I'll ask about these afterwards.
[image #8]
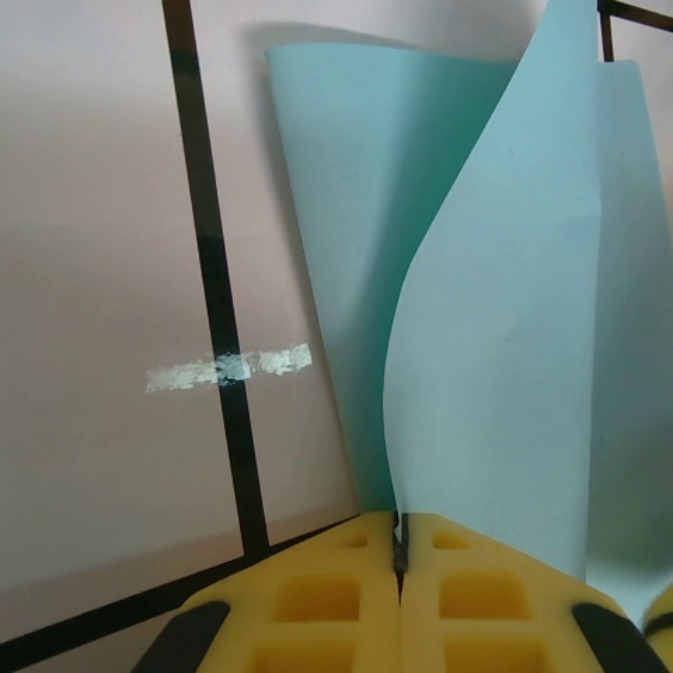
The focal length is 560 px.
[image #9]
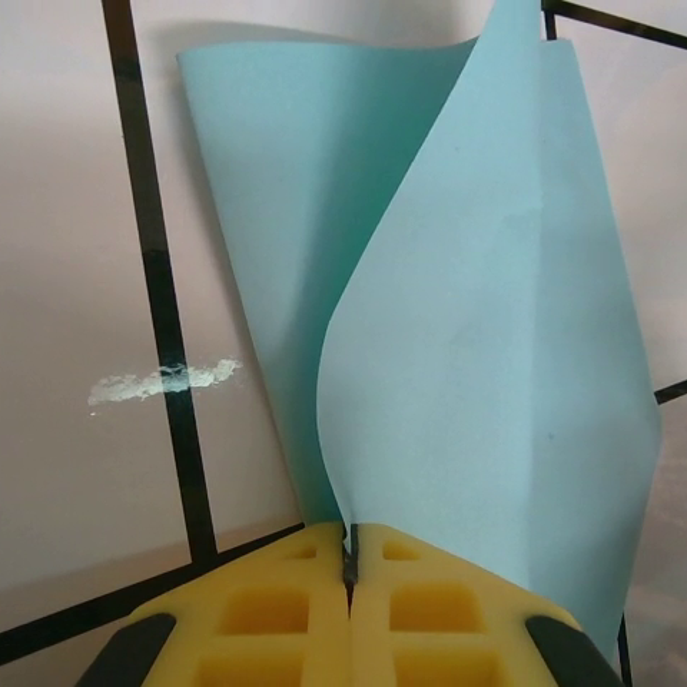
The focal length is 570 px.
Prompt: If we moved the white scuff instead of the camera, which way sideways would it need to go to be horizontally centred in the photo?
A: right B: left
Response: A: right

